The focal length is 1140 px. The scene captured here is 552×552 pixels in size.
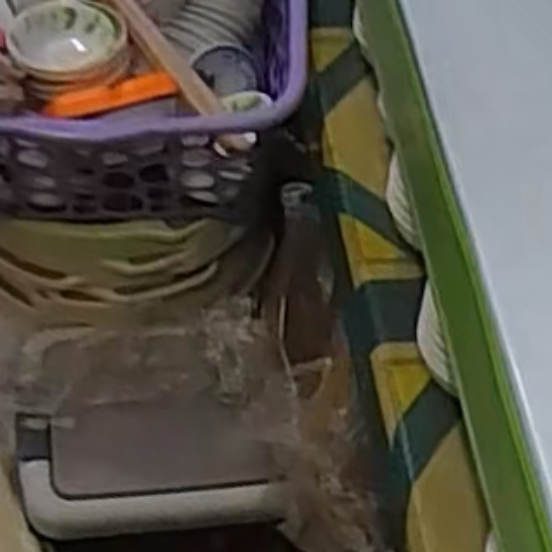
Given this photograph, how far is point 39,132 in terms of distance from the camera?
2.639 ft

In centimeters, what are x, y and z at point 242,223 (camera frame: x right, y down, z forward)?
(-2.9, -4.5, 97.6)

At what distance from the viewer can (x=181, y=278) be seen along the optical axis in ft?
3.198

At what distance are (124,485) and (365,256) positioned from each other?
28.4 cm

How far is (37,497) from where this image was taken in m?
0.902

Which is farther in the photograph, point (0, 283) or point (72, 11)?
point (0, 283)

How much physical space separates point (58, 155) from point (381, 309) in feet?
0.893

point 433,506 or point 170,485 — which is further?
point 170,485

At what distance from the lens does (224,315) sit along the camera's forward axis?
3.240 feet

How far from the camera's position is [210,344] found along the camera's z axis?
964 mm

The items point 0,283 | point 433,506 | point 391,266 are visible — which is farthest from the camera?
point 0,283

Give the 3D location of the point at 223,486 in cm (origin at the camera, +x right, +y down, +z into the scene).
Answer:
(-4.2, 16.8, 90.5)

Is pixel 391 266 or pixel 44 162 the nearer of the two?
pixel 391 266

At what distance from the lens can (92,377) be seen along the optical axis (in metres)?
0.952

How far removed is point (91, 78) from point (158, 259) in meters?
0.170

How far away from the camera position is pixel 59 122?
79.9 cm

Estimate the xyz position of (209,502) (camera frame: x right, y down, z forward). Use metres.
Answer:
(-0.053, 0.179, 0.899)

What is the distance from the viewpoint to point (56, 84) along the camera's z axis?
0.843 m

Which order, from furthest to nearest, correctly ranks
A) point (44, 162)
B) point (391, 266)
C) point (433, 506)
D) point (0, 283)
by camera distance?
point (0, 283), point (44, 162), point (391, 266), point (433, 506)

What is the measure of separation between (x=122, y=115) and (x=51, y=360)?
0.242m

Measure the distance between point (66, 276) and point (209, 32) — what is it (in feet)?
0.782

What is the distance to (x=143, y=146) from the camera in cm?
83.6

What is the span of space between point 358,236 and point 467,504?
0.216 metres
